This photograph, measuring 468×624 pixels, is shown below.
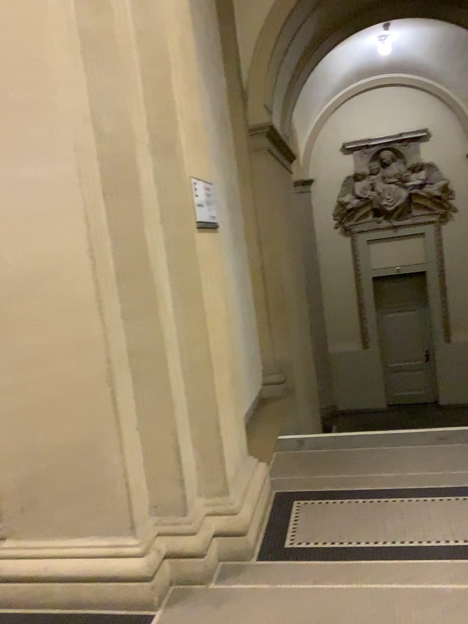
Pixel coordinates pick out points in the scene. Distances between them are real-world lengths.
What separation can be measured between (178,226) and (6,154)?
81cm

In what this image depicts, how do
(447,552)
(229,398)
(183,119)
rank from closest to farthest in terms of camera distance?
1. (447,552)
2. (183,119)
3. (229,398)

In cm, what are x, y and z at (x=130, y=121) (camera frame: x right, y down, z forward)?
(-45, -83, 248)

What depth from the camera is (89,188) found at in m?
2.40

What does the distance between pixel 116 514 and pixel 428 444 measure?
2188 mm

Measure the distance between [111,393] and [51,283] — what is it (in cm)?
53

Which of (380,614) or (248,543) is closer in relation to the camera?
(380,614)

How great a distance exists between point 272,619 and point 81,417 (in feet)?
3.66

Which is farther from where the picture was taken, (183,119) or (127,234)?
(183,119)

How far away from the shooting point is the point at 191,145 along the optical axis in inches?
115

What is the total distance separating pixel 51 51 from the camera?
229 cm

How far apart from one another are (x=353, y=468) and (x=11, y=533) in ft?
6.54

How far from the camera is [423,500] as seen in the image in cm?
303

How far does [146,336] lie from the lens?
101 inches

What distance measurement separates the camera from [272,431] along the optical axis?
15.4 feet

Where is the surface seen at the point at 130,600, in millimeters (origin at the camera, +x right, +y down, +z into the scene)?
(-439, 1217, 2433)

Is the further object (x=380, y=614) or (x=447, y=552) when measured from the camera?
(x=447, y=552)

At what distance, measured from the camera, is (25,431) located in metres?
2.51

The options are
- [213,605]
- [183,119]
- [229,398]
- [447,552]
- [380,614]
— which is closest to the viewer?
[380,614]

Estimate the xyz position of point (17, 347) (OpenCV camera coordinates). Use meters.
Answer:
(-0.94, 0.15, 2.47)

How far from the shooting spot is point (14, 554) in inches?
101

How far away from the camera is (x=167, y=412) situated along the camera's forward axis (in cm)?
263

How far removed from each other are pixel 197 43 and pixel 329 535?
12.3 feet
